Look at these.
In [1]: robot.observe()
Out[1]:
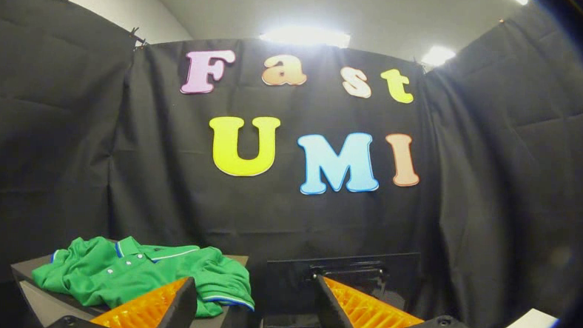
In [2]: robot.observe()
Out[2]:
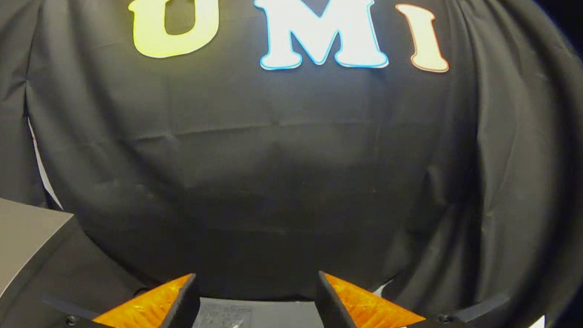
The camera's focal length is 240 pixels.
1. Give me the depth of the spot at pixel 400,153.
748 millimetres.
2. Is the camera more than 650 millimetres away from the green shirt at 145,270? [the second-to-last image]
Nope.
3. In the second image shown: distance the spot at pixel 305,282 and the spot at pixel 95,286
870 millimetres.
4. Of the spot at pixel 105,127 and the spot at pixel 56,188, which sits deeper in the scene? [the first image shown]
The spot at pixel 105,127.
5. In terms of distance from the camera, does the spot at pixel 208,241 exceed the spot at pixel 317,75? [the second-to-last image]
Nope.
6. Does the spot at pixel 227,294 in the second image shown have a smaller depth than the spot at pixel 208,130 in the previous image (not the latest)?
Yep.
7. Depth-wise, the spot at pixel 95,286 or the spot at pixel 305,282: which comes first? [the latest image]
The spot at pixel 95,286.
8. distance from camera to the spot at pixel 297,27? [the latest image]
592 millimetres.
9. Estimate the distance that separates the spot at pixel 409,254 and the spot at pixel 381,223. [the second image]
320 millimetres.
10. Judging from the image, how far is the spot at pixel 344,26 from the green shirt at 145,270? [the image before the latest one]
3064 millimetres.
